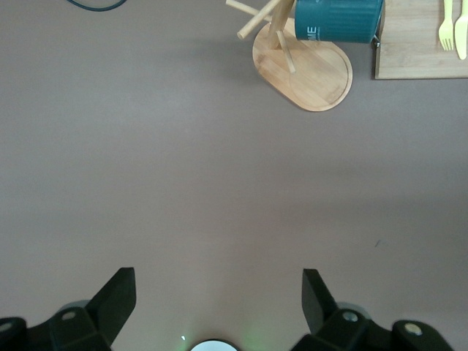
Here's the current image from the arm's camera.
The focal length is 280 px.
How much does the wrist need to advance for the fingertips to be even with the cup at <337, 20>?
~8.2 inches
